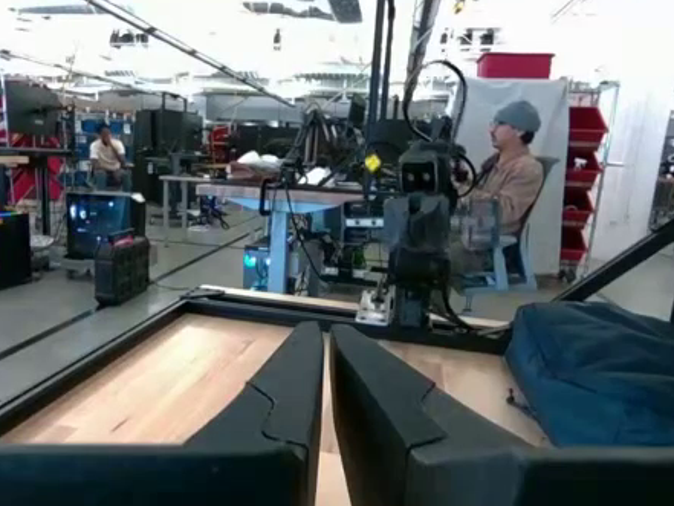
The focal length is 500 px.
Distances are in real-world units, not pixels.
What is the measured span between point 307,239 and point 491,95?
5.024 feet

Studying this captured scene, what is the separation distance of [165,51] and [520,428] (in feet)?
18.222

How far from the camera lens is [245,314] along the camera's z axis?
0.833 metres

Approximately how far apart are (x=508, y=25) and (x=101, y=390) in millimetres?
4629

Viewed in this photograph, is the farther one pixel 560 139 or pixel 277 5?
pixel 277 5

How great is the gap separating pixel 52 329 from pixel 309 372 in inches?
135.35

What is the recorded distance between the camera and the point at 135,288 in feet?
11.952

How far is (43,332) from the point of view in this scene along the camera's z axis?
2.896 m

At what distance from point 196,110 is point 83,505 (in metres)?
5.729

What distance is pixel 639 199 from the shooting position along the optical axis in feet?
12.300

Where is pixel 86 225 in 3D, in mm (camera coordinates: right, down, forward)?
(-2277, -251, 4270)

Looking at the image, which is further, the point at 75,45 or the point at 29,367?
the point at 75,45

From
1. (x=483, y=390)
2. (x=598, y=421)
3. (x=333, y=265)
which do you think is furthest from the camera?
(x=333, y=265)

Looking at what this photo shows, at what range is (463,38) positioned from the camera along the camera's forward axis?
4.529 metres

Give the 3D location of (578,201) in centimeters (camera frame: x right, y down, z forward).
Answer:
(159.2, -34.5, 348.2)

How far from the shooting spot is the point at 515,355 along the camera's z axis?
2.133 feet

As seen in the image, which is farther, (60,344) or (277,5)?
(277,5)

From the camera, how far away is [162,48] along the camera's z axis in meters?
5.136

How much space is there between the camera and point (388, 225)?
0.612 meters

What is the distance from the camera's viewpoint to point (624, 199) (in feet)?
12.385

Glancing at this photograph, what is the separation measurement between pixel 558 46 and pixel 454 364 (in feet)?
13.757

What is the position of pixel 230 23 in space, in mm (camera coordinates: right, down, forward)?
(-1120, -2386, 5067)

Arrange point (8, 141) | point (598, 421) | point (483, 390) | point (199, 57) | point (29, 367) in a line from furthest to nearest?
1. point (199, 57)
2. point (8, 141)
3. point (29, 367)
4. point (483, 390)
5. point (598, 421)
